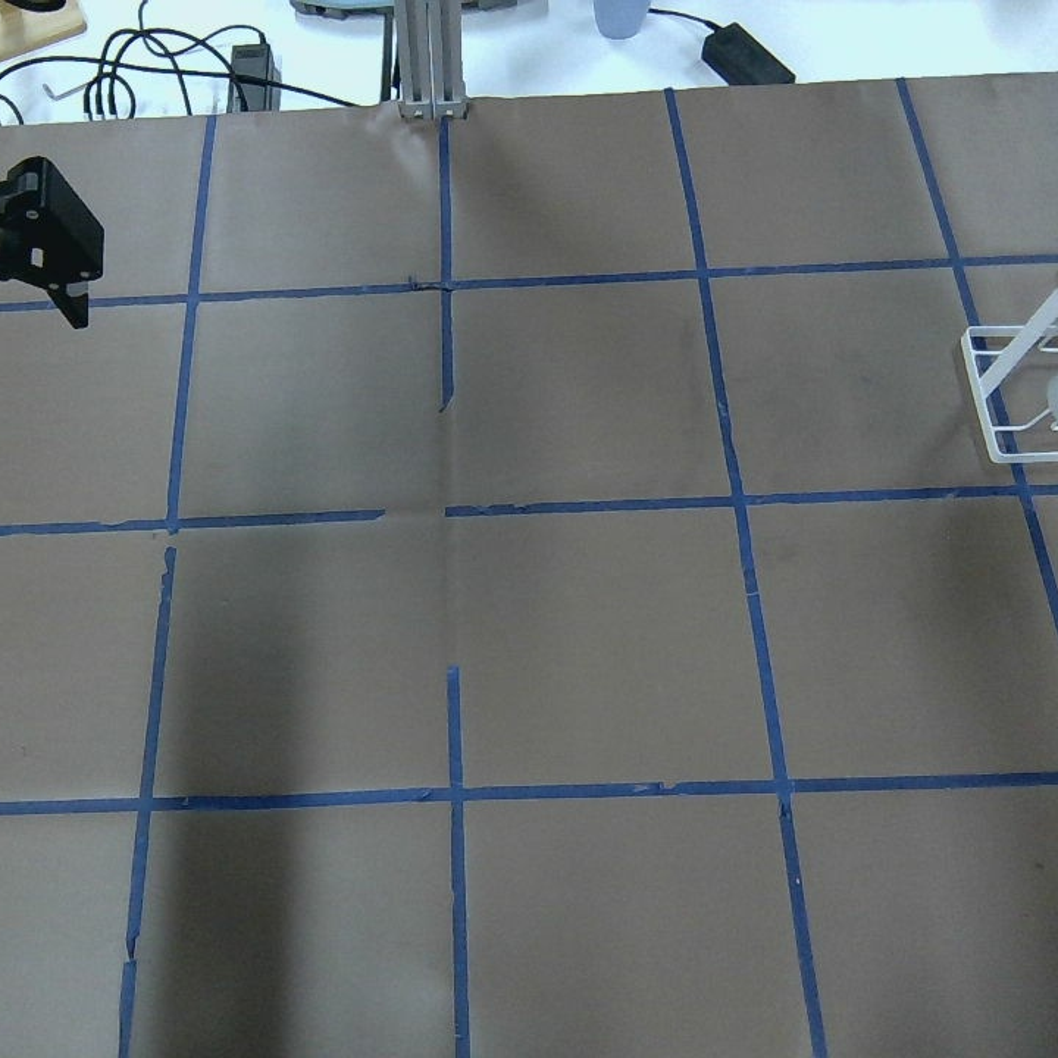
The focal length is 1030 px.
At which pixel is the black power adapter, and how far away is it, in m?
(736, 58), 1.155 m
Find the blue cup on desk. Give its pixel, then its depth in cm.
(619, 19), 118.5 cm
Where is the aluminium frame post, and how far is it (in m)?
(429, 33), 0.971 m
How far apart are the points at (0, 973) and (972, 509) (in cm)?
84.8
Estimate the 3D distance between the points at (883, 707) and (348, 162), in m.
0.719
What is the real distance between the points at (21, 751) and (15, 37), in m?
0.912
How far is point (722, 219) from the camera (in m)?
0.995
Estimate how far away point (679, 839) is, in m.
0.765
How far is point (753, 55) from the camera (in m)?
1.157
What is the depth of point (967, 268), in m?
0.953
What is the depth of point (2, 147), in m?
1.088
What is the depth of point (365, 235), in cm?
101.1
